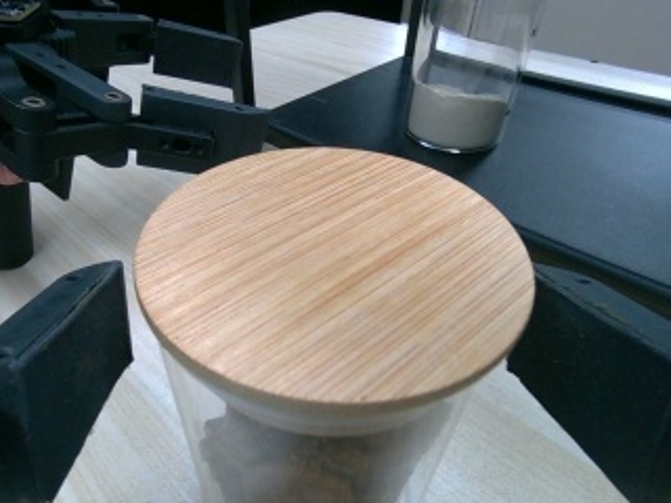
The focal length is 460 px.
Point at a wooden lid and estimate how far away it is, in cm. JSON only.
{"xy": [334, 271], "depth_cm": 7.3}
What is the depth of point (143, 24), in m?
0.20
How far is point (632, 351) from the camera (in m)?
0.07
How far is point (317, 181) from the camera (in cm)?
9.5
